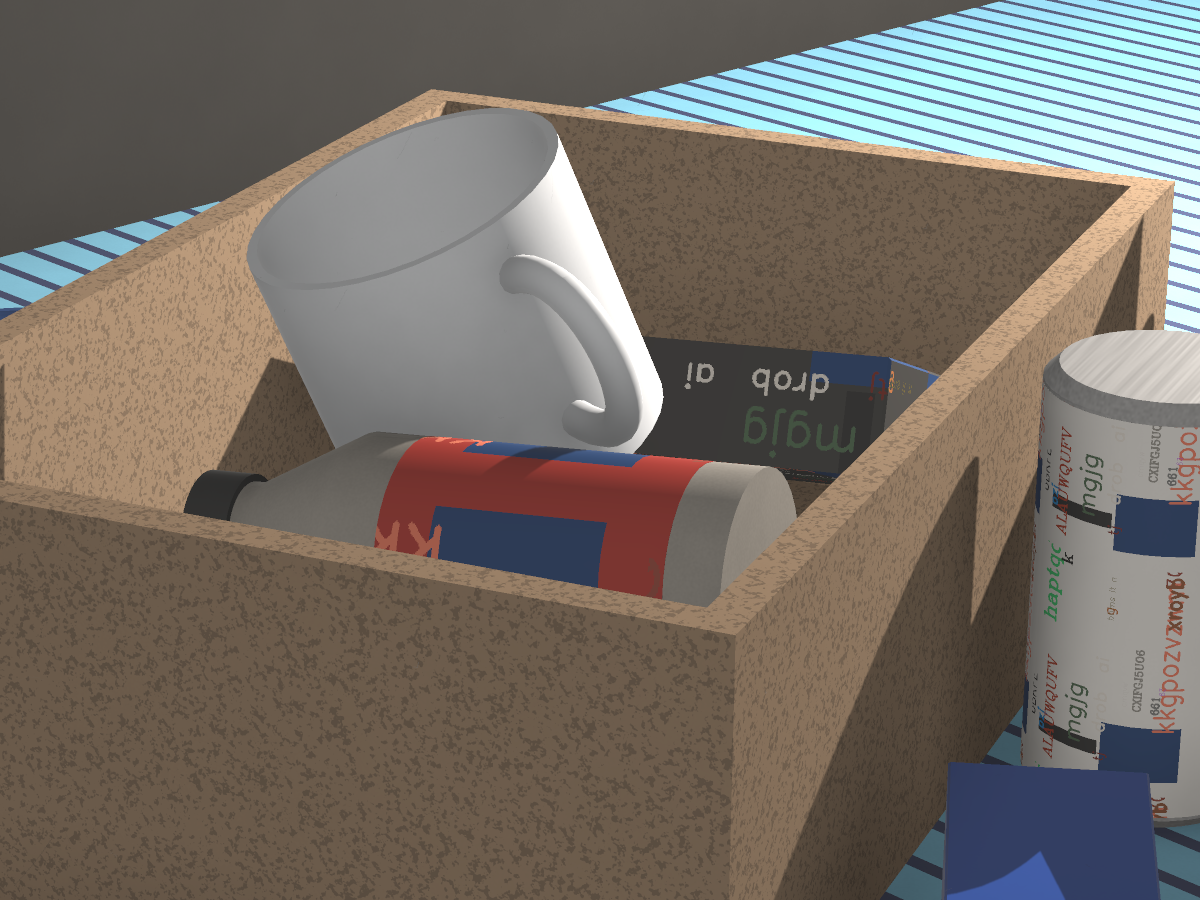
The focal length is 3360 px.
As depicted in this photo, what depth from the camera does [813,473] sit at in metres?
1.01

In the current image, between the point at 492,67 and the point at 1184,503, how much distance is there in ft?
2.36

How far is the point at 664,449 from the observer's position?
1008mm

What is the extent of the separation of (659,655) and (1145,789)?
0.528 ft

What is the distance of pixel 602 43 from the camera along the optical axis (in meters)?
1.58

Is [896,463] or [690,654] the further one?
[896,463]

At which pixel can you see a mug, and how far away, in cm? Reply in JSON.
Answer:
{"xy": [464, 305], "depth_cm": 87.2}

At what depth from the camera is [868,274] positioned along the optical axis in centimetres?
109.7

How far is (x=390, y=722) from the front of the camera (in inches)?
30.53

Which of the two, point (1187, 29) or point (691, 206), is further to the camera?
point (1187, 29)

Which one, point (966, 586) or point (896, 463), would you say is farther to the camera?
point (966, 586)

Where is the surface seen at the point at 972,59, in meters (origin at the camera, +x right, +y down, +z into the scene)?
(0.185, -0.194, 1.672)

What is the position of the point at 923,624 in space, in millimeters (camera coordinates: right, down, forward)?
(83, 45, 867)

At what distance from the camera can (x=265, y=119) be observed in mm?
1443

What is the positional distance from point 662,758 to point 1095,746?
191 mm

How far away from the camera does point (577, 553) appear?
0.83 metres

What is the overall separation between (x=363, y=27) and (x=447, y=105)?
0.34m

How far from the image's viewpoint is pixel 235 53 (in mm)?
1422
